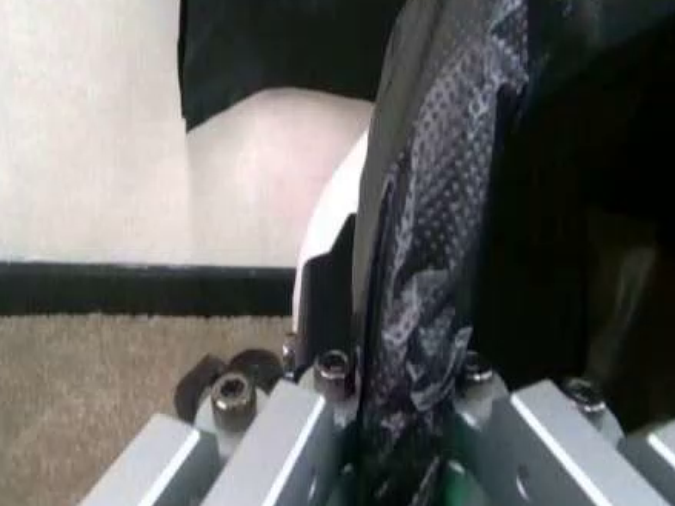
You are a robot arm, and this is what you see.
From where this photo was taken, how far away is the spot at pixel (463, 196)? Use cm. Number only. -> 8
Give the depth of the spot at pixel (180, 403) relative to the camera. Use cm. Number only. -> 46
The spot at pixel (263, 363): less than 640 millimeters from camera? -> Yep
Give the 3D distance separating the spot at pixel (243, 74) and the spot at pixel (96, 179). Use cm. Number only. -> 16
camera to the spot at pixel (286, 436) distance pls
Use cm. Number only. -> 8
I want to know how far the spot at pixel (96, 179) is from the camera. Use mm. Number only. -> 411
